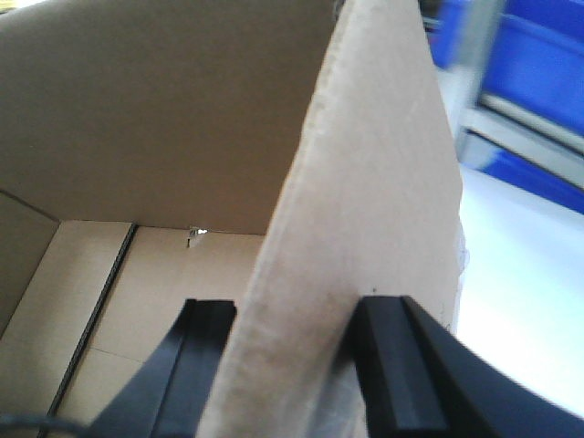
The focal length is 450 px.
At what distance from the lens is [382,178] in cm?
12.1

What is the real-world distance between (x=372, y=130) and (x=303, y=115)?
113 millimetres

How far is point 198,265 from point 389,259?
0.273 meters

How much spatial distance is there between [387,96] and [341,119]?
3.1 centimetres

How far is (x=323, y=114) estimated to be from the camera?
9.3cm

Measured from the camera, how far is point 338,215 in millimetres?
95

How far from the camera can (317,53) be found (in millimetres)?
168

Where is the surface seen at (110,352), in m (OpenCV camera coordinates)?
(-0.143, 0.118, 0.362)

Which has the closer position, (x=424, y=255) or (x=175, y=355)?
(x=175, y=355)

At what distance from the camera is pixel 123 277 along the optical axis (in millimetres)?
399

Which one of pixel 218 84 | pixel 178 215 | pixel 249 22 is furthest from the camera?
pixel 178 215

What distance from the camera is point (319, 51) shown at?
16.7 cm

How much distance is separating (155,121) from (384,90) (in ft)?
0.591

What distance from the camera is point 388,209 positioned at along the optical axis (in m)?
0.127

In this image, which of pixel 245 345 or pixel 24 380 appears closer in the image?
pixel 245 345

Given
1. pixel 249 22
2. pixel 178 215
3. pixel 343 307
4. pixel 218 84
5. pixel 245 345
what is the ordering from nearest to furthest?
pixel 245 345
pixel 343 307
pixel 249 22
pixel 218 84
pixel 178 215

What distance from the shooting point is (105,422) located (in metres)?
0.066

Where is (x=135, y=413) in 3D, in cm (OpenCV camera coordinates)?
(-2.3, 3.2, 6.9)

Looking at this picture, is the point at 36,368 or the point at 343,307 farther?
the point at 36,368

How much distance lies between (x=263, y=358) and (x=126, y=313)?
0.337 metres

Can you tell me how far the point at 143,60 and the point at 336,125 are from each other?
147mm

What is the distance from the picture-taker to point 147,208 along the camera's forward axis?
0.376 meters

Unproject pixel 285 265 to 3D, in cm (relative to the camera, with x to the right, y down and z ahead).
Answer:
(-0.1, 1.1, 7.9)
